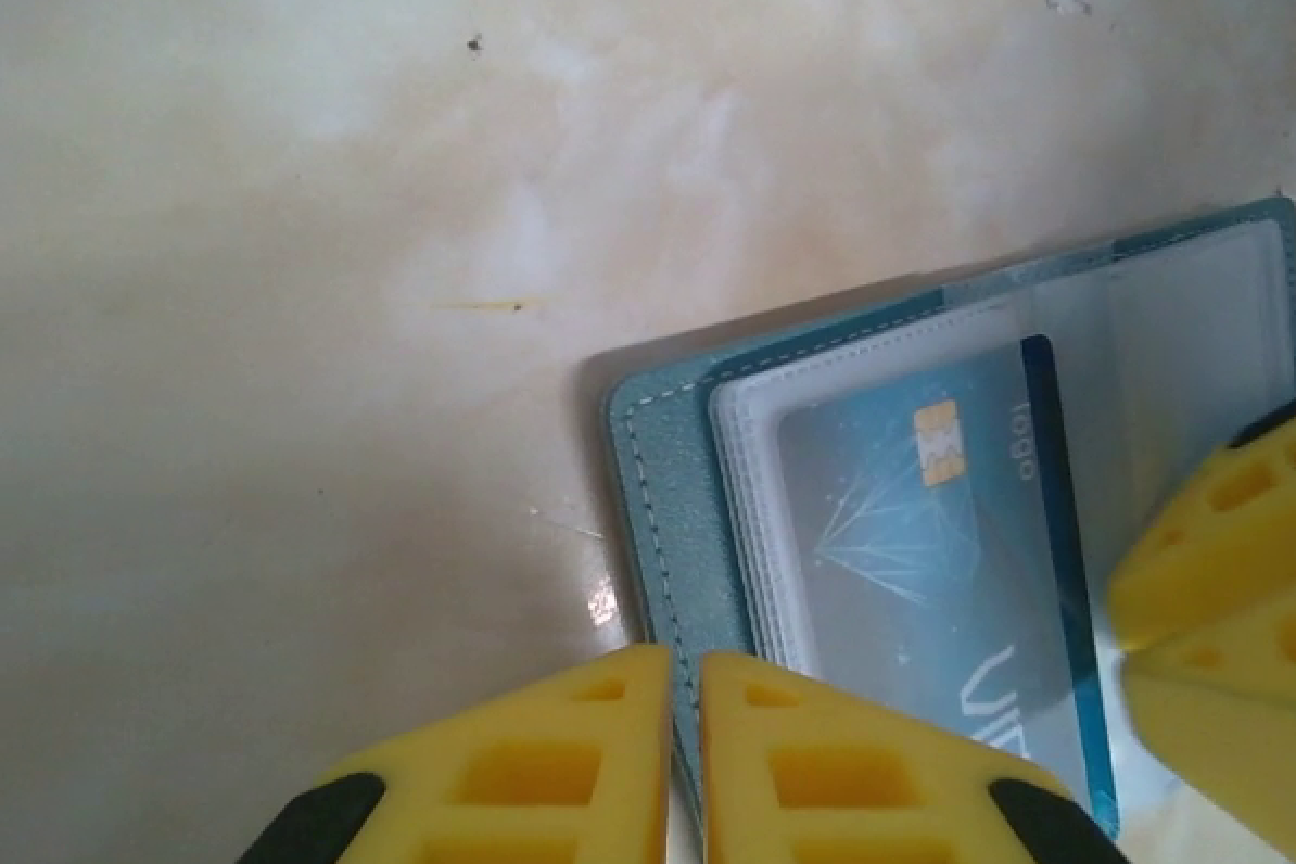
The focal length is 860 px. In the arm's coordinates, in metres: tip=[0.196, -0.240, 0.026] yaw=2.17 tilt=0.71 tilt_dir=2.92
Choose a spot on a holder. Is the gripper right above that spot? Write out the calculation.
Holder: at (652, 502)
Spot straight below the gripper: (626, 655)
Gap right in the picture ≈ 0.001 m
Gap up in the picture ≈ 0.020 m
Picture right, in the arm's axes = (cos(yaw), sin(yaw)) = (cos(2.17), sin(2.17)) = (-0.564, 0.826)
Picture up, in the arm's axes = (-sin(yaw), cos(yaw)) = (-0.826, -0.564)
Move = gap right * picture right + gap up * picture up = 0.001 * (-0.564, 0.826) + 0.020 * (-0.826, -0.564) = (-0.017, -0.010) m
Target = tip + move = (0.196, -0.240) + (-0.017, -0.010) = (0.179, -0.250) m
Length of the move = sqrt((-0.017)^2 + (-0.010)^2) = 0.01972 m
Lined up (within 0.02 m)? 0.01972 < 0.02, so yes
